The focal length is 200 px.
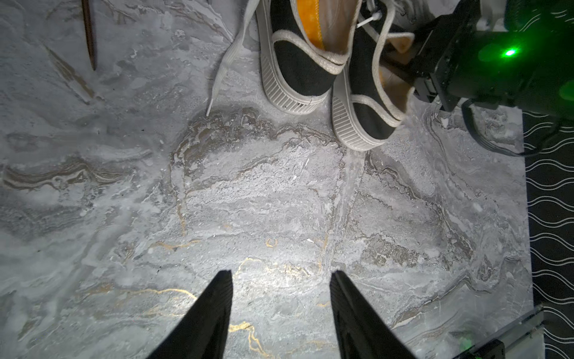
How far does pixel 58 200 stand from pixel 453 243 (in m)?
0.547

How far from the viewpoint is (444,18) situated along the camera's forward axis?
21.3 cm

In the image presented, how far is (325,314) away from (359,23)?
1.076ft

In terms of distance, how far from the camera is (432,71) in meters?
0.208

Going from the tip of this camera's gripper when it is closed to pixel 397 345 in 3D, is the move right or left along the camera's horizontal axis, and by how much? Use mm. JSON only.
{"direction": "right", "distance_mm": 32}

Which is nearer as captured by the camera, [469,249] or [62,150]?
[62,150]

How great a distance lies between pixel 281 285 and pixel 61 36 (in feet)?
1.022

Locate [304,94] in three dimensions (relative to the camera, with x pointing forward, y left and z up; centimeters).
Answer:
(20.5, -2.3, 7.2)

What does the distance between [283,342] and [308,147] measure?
0.734ft

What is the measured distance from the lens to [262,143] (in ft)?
0.777

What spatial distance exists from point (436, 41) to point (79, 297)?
0.410 metres

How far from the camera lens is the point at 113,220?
0.602 ft

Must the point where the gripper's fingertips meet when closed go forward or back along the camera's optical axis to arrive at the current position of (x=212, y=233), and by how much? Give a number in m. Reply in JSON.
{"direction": "forward", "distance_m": 0.119}

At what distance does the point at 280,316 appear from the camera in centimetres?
24.0

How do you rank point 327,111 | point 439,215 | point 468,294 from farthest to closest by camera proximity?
point 468,294 > point 439,215 > point 327,111

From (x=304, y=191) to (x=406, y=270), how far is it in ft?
0.716

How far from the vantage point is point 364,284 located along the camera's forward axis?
0.287m

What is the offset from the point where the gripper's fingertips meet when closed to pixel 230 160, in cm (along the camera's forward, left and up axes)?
(12.7, 5.8, 6.1)

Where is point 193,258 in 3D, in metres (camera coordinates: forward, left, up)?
(0.207, 0.091, -0.085)

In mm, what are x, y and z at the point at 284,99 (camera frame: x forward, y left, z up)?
(213, -2, 70)

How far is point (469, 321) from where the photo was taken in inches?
14.73

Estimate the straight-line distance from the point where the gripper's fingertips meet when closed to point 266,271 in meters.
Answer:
0.153

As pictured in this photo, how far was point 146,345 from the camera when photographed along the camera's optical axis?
0.191m

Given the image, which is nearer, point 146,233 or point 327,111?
point 146,233

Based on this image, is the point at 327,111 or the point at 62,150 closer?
the point at 62,150

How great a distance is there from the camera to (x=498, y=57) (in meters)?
0.187

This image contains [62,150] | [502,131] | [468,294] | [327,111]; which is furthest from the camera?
[502,131]
